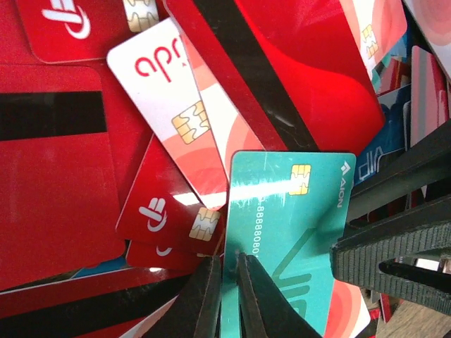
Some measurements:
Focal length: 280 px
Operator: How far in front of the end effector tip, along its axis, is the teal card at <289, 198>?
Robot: 14 mm
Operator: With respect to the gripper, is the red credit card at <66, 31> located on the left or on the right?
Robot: left
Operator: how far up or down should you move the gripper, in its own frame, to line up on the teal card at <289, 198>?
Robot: up: 21 mm
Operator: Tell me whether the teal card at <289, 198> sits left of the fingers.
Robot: no
